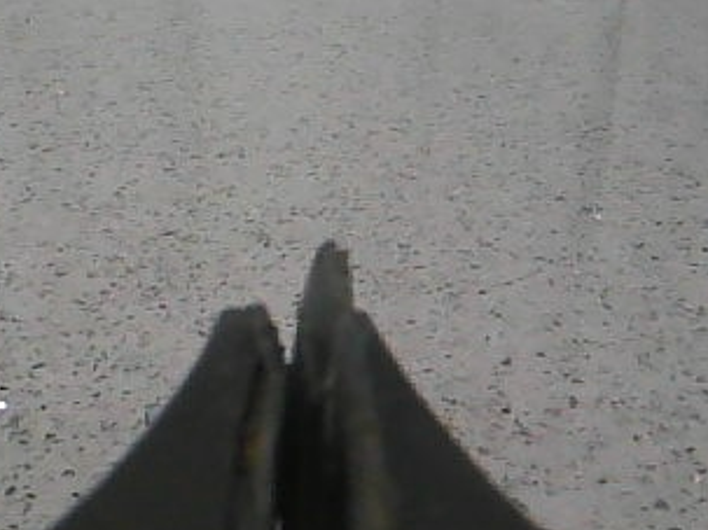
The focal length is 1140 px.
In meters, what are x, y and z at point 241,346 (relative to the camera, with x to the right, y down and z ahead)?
(-0.011, 0.008, 0.114)

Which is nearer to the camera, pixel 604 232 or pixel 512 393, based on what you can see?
pixel 512 393

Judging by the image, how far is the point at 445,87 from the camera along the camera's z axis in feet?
1.51

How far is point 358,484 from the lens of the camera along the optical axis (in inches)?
3.51

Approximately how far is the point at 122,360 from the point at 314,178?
117 mm

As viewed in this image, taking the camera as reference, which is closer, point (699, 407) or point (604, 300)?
point (699, 407)

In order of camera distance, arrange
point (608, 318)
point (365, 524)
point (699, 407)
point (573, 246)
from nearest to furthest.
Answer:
point (365, 524) < point (699, 407) < point (608, 318) < point (573, 246)

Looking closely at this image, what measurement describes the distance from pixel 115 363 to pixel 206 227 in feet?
0.24

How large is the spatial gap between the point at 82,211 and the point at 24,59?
5.80 inches

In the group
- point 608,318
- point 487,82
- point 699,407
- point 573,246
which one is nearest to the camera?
point 699,407

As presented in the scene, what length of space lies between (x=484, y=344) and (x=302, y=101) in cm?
17.3

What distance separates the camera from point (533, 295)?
31.7cm

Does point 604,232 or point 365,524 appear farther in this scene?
point 604,232

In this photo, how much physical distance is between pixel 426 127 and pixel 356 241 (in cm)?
9.7

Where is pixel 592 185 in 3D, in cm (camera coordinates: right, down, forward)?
(7.9, -2.6, 38.2)

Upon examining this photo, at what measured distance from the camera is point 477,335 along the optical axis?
0.978 feet

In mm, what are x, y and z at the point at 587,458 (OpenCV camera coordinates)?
(50, 41, 258)

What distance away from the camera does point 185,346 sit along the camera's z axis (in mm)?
287

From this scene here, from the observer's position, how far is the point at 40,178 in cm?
36.7

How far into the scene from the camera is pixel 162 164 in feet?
1.25

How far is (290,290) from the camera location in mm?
314

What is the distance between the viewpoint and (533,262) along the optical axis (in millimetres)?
332

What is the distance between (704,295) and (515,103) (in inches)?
5.71
